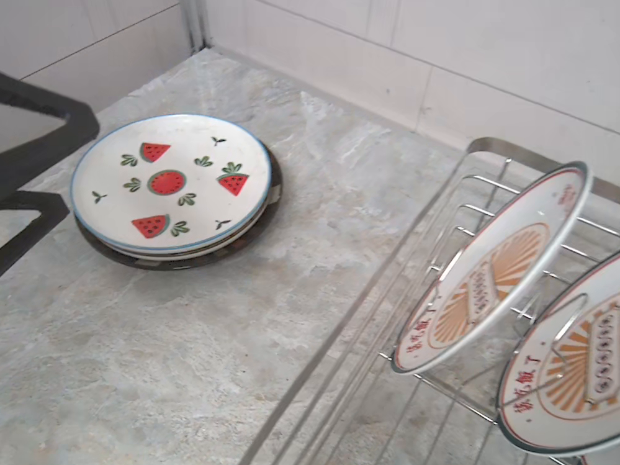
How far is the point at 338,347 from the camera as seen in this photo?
0.375 metres

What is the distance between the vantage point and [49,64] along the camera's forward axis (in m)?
0.598

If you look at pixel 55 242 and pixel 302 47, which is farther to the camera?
pixel 302 47

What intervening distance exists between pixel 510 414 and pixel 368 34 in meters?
0.479

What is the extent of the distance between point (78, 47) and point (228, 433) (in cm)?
55.4

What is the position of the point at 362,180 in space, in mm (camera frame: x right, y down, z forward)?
(63, -54, 530)

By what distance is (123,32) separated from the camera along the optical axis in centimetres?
67.1

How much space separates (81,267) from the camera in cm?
43.0

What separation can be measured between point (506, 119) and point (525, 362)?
0.315 metres

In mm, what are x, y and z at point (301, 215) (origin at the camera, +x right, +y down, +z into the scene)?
(-11, -13, 487)

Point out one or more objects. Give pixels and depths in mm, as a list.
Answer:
- table [22, 390]: 337 mm
- watermelon plate [170, 184]: 470 mm

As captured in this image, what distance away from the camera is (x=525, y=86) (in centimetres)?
51.8

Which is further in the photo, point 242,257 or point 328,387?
point 242,257

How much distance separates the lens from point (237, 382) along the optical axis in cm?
34.9

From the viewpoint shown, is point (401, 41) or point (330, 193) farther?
point (401, 41)

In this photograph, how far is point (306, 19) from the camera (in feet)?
2.122

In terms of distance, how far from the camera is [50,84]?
0.606 m

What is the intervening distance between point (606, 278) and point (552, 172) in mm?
95
